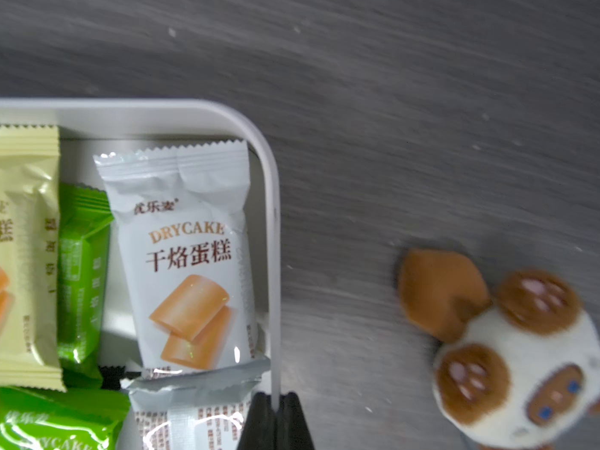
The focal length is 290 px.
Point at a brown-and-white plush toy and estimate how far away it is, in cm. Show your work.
Position in the image: (525, 369)
Endpoints: (436, 401), (570, 287)
Span in pixels = √((570 - 436)² + (401 - 287)²) = 176 px
Actual span ≈ 7.4 cm
Distance = focal length · actual span / span in pixels = 290 · 7.4 / 176 = 12.2 cm
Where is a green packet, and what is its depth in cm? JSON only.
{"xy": [58, 430], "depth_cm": 11.1}
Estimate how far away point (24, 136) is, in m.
0.10
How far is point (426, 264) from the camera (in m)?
0.14
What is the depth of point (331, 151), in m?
0.14
